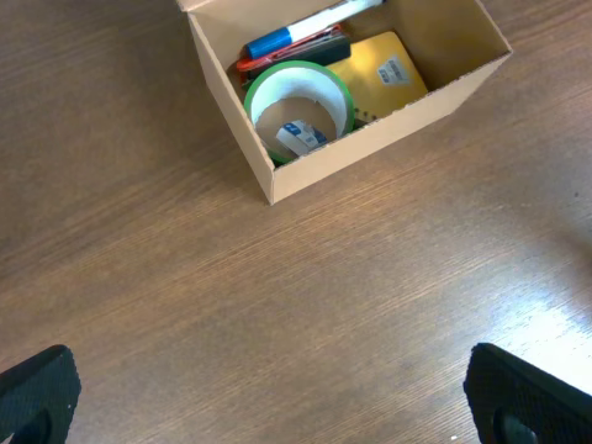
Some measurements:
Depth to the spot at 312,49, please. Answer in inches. about 13.9 inches
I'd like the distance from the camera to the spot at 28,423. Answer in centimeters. about 7.5 centimeters
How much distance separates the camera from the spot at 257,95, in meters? about 0.332 meters
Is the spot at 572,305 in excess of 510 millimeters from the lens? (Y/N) N
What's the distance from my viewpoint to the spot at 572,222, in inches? about 14.8 inches
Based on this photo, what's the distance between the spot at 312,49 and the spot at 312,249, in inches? about 7.0 inches
